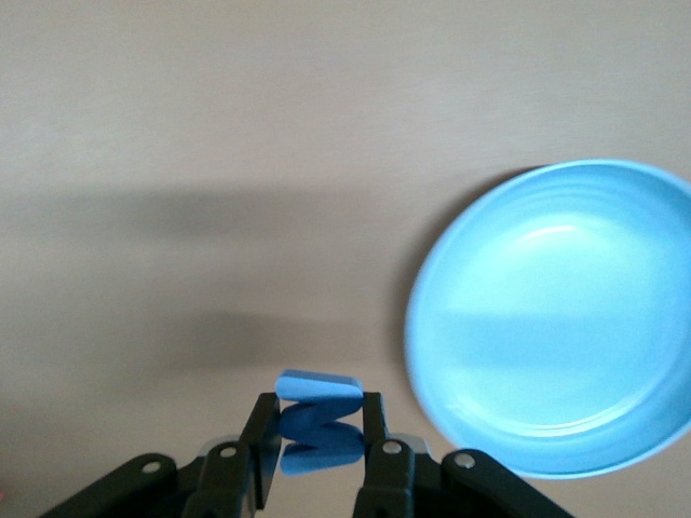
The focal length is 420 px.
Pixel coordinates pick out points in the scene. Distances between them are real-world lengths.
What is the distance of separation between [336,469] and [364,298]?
0.415 ft

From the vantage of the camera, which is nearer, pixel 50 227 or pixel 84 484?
pixel 50 227

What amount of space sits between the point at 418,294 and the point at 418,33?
14.7 centimetres

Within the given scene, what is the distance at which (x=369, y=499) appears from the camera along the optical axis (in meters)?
0.089

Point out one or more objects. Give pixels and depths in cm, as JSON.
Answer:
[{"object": "blue plate", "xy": [552, 323], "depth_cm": 26.2}]

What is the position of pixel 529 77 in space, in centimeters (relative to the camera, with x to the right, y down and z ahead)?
(10.4, -10.6, 23.8)

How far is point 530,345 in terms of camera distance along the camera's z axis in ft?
0.868

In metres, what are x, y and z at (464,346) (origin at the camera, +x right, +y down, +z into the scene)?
(0.074, 0.054, 0.262)

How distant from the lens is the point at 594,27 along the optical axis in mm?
233

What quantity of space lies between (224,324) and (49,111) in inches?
6.39

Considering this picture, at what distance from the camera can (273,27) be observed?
0.233m

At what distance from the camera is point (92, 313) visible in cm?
26.8

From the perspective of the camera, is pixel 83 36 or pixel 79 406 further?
pixel 79 406

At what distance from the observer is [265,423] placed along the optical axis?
0.441 feet

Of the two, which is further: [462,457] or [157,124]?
[157,124]

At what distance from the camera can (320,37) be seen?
0.234 meters

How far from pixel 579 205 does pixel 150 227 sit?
258 millimetres

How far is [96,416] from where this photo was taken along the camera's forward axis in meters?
0.283
